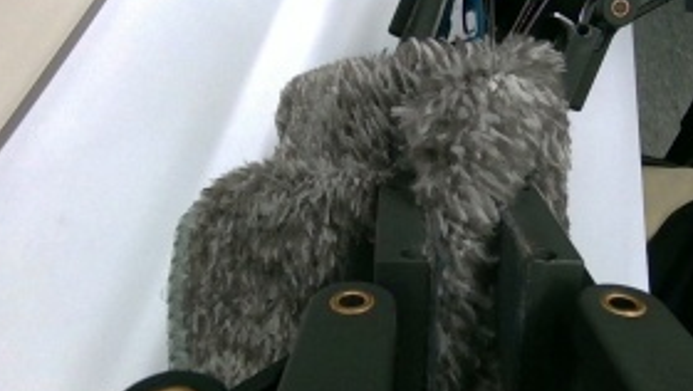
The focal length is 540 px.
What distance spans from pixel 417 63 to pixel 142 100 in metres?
0.20

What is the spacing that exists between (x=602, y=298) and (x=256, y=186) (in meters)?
0.07

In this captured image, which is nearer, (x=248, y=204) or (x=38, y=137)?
(x=248, y=204)

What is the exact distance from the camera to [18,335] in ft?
0.72

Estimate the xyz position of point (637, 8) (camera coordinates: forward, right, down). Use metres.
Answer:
(0.136, 0.079, -0.051)

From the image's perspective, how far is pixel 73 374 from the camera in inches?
8.34

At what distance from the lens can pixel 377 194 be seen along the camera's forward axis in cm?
9.8

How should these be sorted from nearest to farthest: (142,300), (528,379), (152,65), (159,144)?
(528,379), (142,300), (159,144), (152,65)

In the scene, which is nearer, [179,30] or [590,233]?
[590,233]

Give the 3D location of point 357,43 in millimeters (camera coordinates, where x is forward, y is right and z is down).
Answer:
(287, 7, -82)

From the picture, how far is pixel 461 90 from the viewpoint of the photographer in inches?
3.62

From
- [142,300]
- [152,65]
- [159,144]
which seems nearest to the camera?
[142,300]

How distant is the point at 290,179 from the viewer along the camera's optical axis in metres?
0.11

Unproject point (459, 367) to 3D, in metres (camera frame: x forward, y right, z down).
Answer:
(0.086, 0.018, 0.028)

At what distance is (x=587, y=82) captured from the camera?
14.8 centimetres

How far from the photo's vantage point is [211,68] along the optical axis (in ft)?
0.91

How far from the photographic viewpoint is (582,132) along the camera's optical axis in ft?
0.87

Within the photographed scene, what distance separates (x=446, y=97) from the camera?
0.305ft

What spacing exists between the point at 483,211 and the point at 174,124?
205 mm

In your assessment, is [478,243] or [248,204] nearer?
[478,243]

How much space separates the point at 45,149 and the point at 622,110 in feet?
0.93

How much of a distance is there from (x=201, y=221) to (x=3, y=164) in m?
0.18
